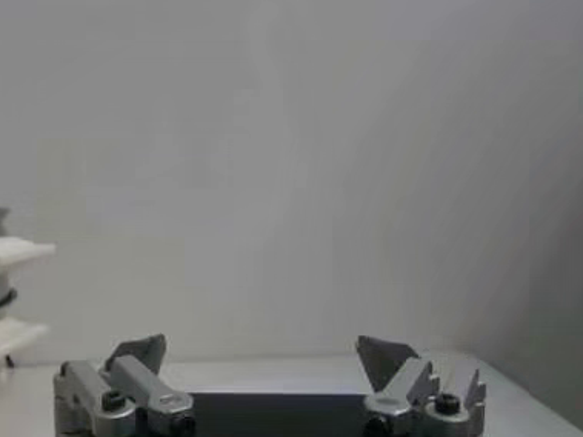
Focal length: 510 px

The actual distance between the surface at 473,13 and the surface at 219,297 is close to 515 mm.
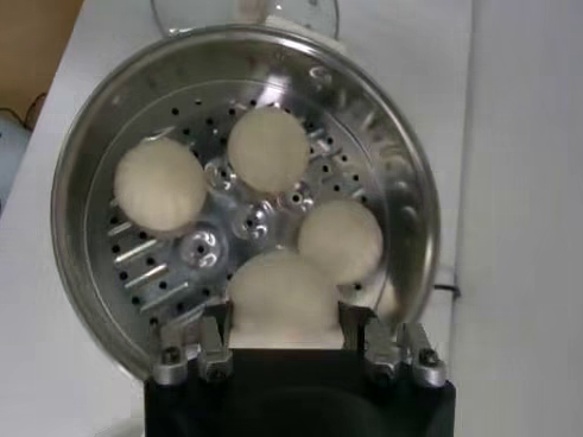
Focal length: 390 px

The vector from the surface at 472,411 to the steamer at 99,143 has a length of 524 mm.
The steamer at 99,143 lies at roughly 306 mm from the camera.
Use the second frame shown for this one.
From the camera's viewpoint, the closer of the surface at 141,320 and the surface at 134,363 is the surface at 134,363.
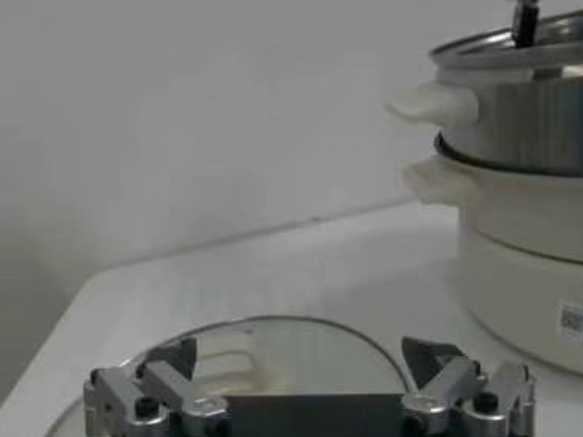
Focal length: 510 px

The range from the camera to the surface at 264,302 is 542 mm.
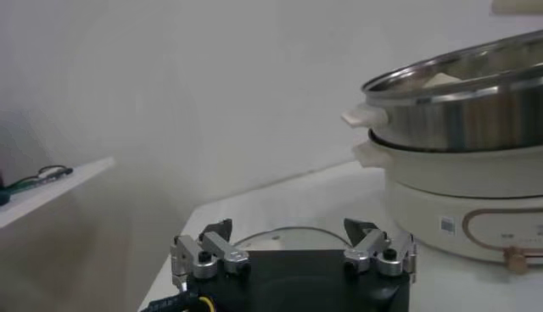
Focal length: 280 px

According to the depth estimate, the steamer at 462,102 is 269 mm from the camera.
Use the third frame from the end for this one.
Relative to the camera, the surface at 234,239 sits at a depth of 351 mm.
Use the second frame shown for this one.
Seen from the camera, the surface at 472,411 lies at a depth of 496 mm.
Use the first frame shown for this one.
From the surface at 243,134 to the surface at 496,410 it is 437 mm.
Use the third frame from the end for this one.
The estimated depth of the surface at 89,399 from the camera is 414 mm.
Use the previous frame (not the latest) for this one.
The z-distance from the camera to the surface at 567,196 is 305 mm.
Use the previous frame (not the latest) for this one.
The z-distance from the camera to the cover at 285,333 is 469 mm.
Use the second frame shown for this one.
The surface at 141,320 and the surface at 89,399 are 182 mm apart.
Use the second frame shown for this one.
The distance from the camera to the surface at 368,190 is 375 mm.
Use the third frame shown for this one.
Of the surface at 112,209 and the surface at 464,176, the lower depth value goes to the surface at 464,176.
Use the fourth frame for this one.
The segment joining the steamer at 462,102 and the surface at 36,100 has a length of 878 mm.
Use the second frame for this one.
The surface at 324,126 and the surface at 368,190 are 76 mm apart.
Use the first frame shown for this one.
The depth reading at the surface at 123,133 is 663 mm.
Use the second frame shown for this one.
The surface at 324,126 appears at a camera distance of 382 mm.
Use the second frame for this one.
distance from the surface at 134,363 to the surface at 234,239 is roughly 135 mm
